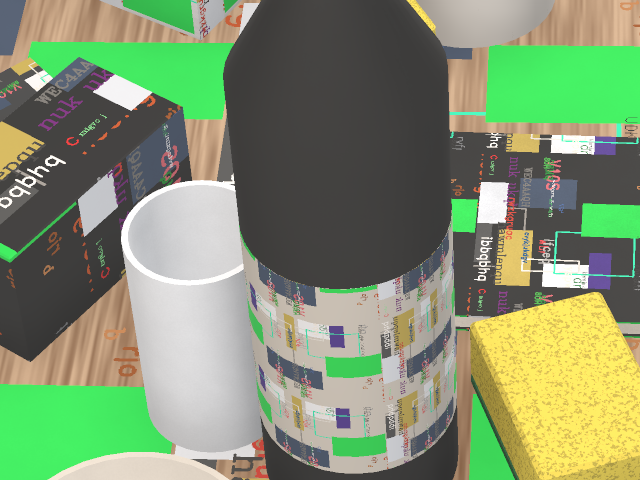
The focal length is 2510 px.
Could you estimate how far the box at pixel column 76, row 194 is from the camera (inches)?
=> Around 46.2 in.
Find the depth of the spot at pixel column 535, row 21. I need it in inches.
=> Around 52.9 in.
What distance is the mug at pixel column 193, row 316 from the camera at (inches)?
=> Around 42.7 in.
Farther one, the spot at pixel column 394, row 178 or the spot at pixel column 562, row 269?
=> The spot at pixel column 562, row 269.
